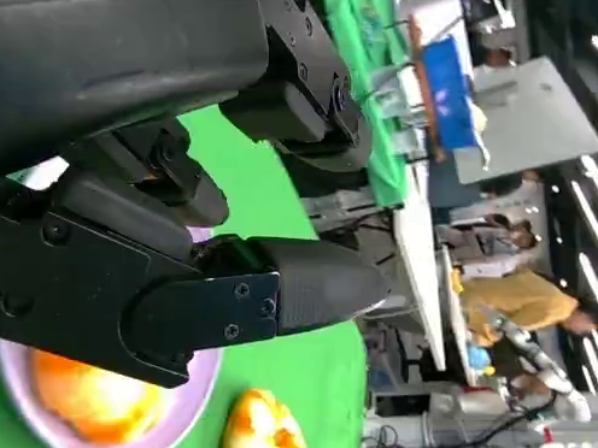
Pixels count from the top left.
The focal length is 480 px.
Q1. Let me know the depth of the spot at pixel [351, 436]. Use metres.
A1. About 0.689m.

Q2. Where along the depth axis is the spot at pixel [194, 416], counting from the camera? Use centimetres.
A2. Depth: 32.1cm.

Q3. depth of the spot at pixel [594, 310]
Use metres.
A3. Roughly 2.454m.

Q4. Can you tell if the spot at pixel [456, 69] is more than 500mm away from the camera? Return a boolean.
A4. true

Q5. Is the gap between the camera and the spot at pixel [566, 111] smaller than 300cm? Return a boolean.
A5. true

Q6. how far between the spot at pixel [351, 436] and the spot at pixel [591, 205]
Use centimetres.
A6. It comes to 556.0cm.

